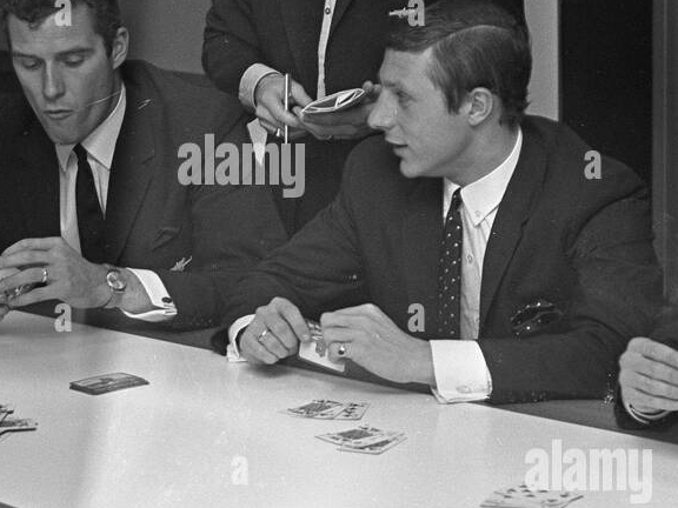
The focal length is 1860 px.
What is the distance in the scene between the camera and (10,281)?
3317mm

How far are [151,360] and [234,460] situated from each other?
1.87ft

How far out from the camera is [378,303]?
10.9ft

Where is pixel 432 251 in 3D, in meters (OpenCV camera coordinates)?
(0.16, -0.01, 3.29)

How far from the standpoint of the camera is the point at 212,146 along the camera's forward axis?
382cm

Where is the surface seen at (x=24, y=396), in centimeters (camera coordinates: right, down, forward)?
(-50, 23, 295)

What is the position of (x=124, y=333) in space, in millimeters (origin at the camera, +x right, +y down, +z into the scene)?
(-392, 145, 3382)

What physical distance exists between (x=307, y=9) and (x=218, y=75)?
25 centimetres

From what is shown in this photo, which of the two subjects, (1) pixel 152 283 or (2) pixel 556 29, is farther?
(2) pixel 556 29

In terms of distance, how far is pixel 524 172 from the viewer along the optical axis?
3.23 metres

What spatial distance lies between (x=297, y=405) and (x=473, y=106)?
686 mm

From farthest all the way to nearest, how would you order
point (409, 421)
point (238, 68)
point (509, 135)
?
point (238, 68), point (509, 135), point (409, 421)

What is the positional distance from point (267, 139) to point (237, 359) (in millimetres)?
1187

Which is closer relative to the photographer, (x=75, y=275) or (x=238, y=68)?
(x=75, y=275)

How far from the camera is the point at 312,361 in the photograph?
10.1 feet

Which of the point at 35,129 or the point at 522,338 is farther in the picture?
the point at 35,129

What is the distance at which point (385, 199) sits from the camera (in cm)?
334

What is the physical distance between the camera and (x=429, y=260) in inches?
129

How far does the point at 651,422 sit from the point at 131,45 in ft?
11.2

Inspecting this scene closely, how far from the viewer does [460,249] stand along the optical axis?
129 inches

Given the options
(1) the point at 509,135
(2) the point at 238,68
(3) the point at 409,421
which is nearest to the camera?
(3) the point at 409,421

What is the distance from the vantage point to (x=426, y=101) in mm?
3251

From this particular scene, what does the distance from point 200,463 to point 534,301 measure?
2.68 feet
